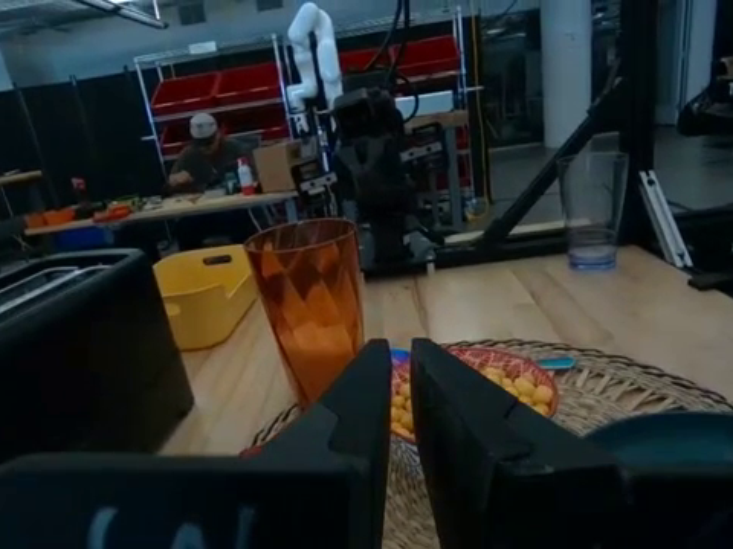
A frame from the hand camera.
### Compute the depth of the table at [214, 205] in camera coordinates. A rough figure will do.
300 centimeters, roughly.

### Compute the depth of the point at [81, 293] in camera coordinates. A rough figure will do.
36 centimeters, roughly.

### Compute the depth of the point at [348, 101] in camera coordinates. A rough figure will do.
59 centimeters, roughly.

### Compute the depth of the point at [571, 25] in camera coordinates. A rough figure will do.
482 centimeters, roughly.

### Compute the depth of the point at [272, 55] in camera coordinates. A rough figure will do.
473 centimeters, roughly.

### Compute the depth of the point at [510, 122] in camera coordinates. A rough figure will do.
523 centimeters, roughly.

